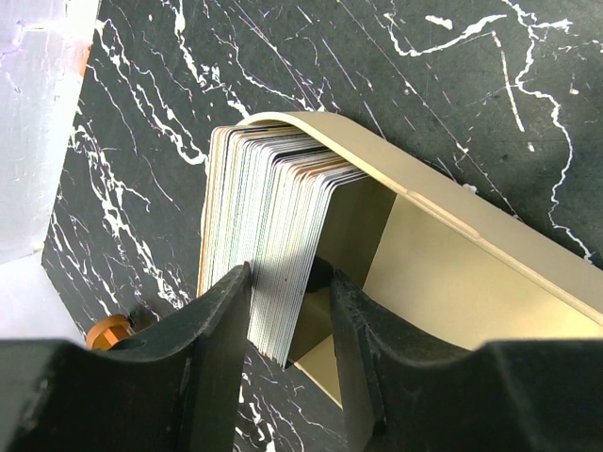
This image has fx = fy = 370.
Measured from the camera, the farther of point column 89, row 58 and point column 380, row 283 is point column 89, row 58.
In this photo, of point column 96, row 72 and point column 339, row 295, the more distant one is point column 96, row 72.
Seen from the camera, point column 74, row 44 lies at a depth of 30.0 centimetres.
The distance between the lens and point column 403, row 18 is 14.3 centimetres.
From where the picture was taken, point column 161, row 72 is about 24.2 centimetres away.
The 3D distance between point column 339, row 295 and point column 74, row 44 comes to 31.8 centimetres.
